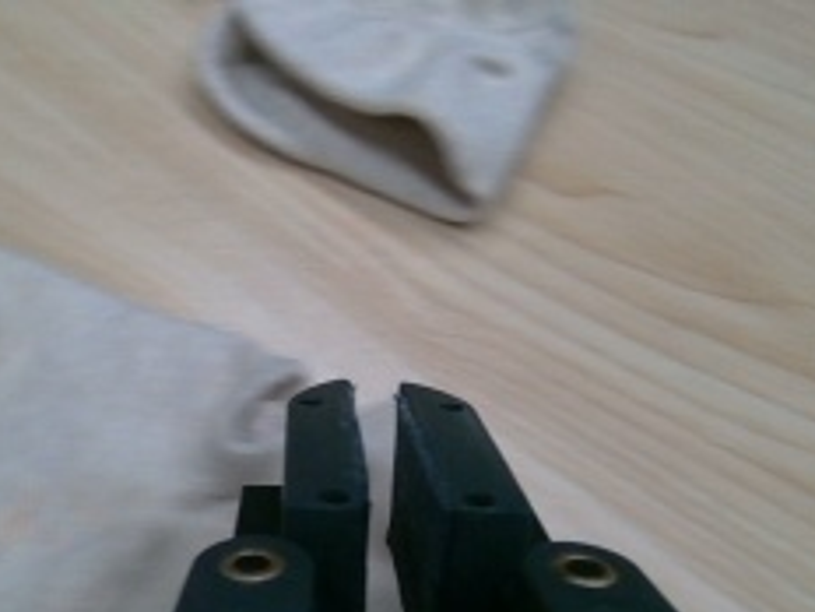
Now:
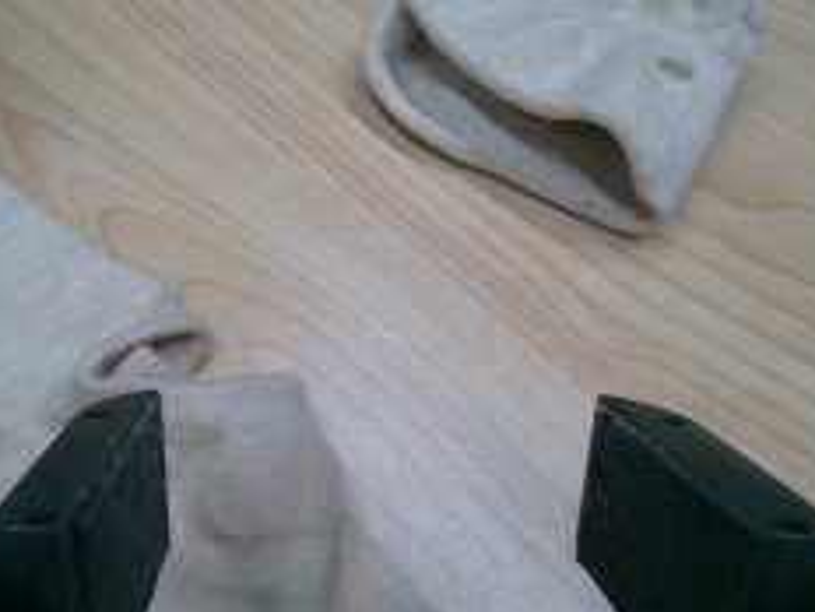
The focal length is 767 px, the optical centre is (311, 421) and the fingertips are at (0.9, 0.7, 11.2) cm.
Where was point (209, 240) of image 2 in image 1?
[44, 244]
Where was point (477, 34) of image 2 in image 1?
[303, 37]
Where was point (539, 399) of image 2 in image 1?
[371, 381]
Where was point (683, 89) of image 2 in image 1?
[498, 86]
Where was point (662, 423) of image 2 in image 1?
[439, 408]
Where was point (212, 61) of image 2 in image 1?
[50, 70]
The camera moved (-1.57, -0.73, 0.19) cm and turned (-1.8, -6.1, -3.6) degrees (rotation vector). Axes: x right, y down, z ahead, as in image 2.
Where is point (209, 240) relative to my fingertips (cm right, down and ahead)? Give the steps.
Same point in image 1: (44, 244)
Lens distortion: small
Corrected for the turn = (44, 244) rotated by (1.8, 6.1, 3.6) degrees = (143, 211)
Parallax in x = 143 - 209 = -66 px
Pixels from centre = 143 - 311 = -168 px
Depth = (focal length * move right - pixels from centre * move ahead) / parallax = (767 * (-1.57) - (-168) * 0.19) / (-66) = (-1204.19 - (-31.92)) / (-66) = -1172.27 / (-66) = 17.8 cm
Right of the camera = (x - centre x) * depth / focal length = (209 - 311) * 17.8 / 767 = -2.4 cm
Down from the camera = (y - centre y) * depth / focal length = (240 - 421) * 17.8 / 767 = -4.2 cm
Offset = (right, down, depth) - fingertips = (-2.4, -4.2, 17.8) - (0.9, 0.7, 11.2) = (-3.3, -4.9, 6.6) cm
Would the fingertips close on that exact spot? no
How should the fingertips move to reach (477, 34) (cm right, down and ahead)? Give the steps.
Same point in image 1: (303, 37)
Lens distortion: small
Corrected for the turn = (303, 37) rotated by (1.8, 6.1, 3.6) degrees = (411, 7)
Parallax in x = 411 - 477 = -66 px
Pixels from centre = 411 - 311 = 100 px
Depth = (focal length * move right - pixels from centre * move ahead) / parallax = (767 * (-1.57) - 100 * 0.19) / (-66) = (-1204.19 - 19) / (-66) = -1223.19 / (-66) = 18.5 cm
Right of the camera = (x - centre x) * depth / focal length = (477 - 311) * 18.5 / 767 = 4.0 cm
Down from the camera = (y - centre y) * depth / focal length = (34 - 421) * 18.5 / 767 = -9.3 cm
Offset = (right, down, depth) - fingertips = (4.0, -9.3, 18.5) - (0.9, 0.7, 11.2) = (3.1, -10.0, 7.3) cm
Would the fingertips close on that exact spot? no
